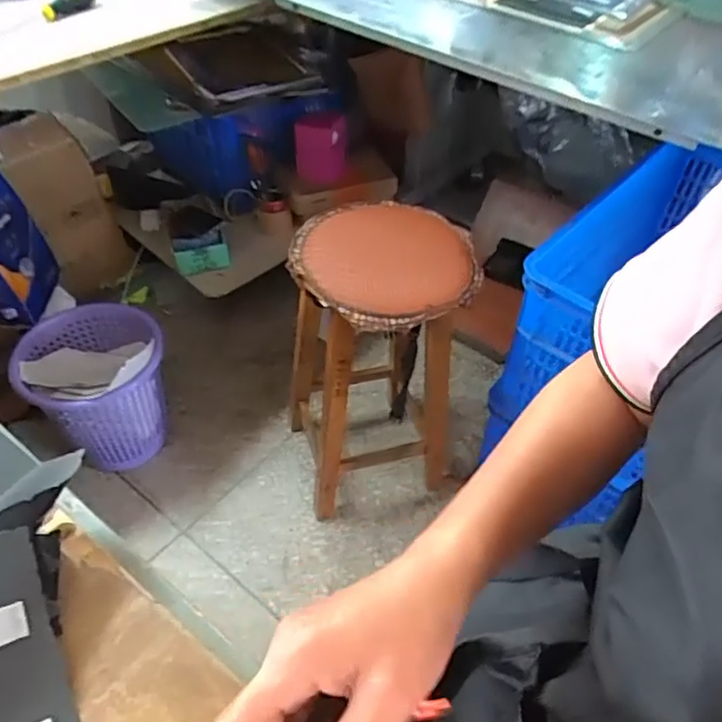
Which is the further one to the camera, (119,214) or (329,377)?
(119,214)

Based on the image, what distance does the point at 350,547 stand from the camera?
1.300 metres

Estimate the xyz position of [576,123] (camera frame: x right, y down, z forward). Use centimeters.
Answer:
(44.0, -48.5, 124.4)

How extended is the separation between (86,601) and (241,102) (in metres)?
1.348

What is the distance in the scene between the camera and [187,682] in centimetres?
38.0

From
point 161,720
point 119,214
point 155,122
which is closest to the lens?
point 161,720

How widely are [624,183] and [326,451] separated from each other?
73.2 cm

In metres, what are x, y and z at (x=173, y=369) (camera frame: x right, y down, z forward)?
(-0.479, 0.022, 1.590)

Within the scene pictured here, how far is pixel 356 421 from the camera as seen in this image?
1.546m

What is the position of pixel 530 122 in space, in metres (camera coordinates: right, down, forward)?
(0.342, -0.480, 1.226)

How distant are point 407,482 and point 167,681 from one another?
3.407ft

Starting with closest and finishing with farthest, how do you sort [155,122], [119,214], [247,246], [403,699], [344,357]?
1. [403,699]
2. [344,357]
3. [155,122]
4. [247,246]
5. [119,214]

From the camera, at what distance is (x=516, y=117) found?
119.3 centimetres

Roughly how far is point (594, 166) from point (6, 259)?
1.284 metres

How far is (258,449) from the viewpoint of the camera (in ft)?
4.826

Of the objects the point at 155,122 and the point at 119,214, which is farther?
the point at 119,214

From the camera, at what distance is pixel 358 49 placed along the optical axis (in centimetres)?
148.8

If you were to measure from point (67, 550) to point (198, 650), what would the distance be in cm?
12.5

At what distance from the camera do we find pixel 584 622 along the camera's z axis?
360 mm

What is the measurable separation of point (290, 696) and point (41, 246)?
4.964 ft

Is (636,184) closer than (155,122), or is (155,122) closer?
(636,184)

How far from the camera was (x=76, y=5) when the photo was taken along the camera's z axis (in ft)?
4.665

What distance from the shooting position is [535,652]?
0.359m
